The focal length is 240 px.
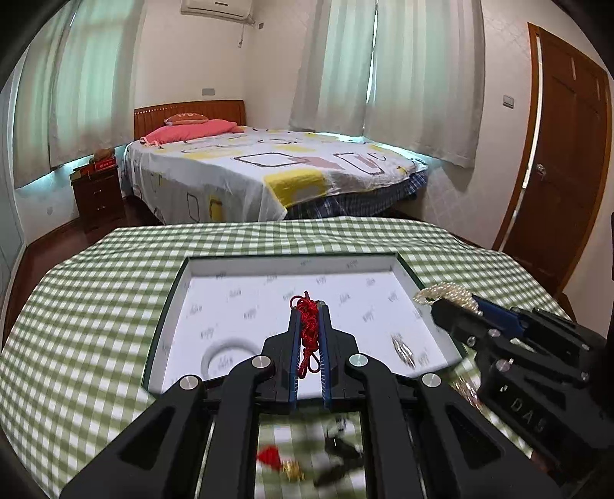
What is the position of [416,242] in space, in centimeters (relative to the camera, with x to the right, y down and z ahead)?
(24.6, -3.3, 50.6)

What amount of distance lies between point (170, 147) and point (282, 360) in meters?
1.688

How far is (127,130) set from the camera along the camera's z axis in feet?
4.684

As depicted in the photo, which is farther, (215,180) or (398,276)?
(215,180)

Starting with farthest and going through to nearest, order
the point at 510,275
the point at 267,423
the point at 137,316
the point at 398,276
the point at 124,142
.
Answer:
the point at 124,142 > the point at 510,275 > the point at 398,276 > the point at 137,316 > the point at 267,423

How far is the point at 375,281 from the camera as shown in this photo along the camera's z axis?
355mm

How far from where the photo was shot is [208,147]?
3.389ft

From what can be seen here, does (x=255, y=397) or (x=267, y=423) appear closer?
(x=255, y=397)

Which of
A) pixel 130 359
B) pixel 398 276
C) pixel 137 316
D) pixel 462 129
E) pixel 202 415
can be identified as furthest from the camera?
pixel 462 129

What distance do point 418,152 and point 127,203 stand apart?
8.531 ft

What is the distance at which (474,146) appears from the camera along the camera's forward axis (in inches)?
47.34

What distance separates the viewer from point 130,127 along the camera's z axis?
4.683ft

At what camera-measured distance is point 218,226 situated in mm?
515

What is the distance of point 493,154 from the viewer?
1.151 metres

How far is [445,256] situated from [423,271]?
102 mm

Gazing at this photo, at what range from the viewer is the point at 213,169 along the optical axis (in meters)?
0.656

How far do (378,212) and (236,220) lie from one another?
0.787 m

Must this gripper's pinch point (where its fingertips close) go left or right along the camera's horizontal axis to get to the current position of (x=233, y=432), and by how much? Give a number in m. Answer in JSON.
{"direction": "left", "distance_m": 0.020}

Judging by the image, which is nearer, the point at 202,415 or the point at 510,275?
the point at 202,415

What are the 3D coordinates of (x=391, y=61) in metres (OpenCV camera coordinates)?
(0.605, -1.453, 1.225)

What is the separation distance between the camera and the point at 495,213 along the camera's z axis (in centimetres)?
131.1

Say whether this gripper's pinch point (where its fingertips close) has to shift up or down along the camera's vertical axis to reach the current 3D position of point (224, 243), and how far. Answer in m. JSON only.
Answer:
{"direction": "up", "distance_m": 0.058}

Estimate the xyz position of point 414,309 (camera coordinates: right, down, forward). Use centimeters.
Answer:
(14.9, 7.5, 30.8)

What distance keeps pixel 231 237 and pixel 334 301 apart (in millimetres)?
244

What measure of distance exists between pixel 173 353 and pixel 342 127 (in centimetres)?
194.9

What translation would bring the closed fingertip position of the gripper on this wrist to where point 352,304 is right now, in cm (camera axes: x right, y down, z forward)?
(5.7, 2.9, 18.0)

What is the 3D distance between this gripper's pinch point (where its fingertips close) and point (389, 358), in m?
0.163
